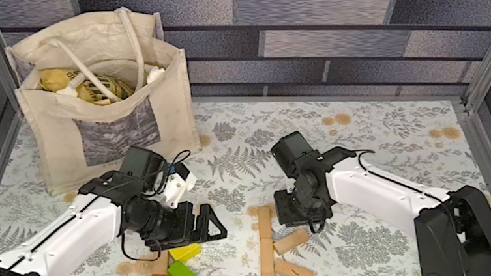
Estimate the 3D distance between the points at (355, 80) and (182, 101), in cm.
50.4
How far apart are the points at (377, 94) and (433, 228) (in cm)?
80.5
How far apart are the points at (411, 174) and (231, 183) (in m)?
0.416
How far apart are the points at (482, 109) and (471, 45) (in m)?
0.192
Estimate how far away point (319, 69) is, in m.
1.212
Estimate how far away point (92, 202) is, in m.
0.619
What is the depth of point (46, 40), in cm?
94.5
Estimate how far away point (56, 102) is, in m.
0.850
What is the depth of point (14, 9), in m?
1.065
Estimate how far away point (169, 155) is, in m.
1.113
